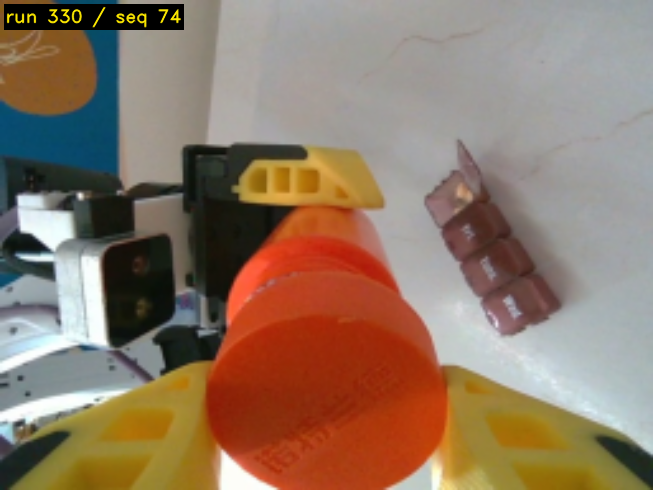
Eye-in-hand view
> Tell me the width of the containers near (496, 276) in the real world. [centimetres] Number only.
2.8
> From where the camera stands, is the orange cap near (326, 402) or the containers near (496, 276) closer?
orange cap
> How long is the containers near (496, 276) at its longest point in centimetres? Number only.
4.2
